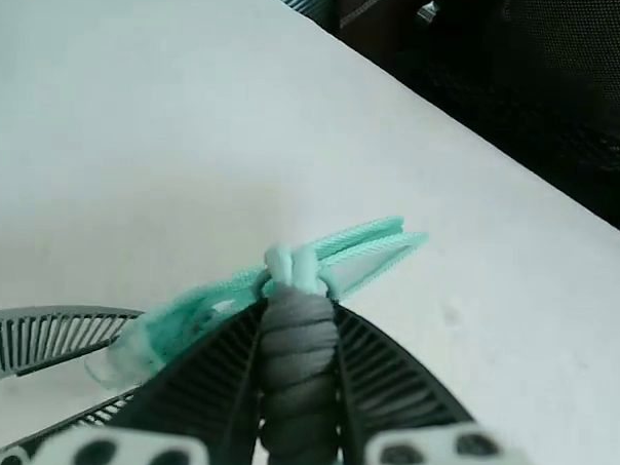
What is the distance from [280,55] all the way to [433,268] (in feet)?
0.86

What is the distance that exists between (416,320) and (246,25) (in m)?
0.34

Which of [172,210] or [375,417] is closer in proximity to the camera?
[375,417]

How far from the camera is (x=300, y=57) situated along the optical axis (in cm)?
47.7

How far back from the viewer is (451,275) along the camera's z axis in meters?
0.40

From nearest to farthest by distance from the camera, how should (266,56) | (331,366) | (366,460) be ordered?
(366,460), (331,366), (266,56)

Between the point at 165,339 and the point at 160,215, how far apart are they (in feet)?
0.74

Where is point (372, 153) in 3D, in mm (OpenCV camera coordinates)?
(59, -75, 438)

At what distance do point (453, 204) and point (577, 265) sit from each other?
0.13 metres

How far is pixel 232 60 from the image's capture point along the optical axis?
46.2cm

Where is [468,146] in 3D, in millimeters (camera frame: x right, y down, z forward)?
(158, -86, 459)

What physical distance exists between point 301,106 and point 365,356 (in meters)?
0.38

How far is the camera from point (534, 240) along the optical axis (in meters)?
0.42

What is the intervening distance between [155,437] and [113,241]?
0.32 meters

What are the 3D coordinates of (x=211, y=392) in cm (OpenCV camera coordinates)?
(-1.9, 3.2, 9.3)

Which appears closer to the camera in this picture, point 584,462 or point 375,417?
point 375,417

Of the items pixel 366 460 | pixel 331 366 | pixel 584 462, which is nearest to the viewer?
pixel 366 460

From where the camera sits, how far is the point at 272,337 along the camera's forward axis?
0.366 ft

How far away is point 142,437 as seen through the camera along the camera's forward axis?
0.08 metres

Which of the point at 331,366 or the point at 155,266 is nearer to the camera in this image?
the point at 331,366

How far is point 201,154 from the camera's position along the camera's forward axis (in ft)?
1.34

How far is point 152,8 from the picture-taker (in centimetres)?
47.5

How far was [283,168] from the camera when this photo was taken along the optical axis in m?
0.42
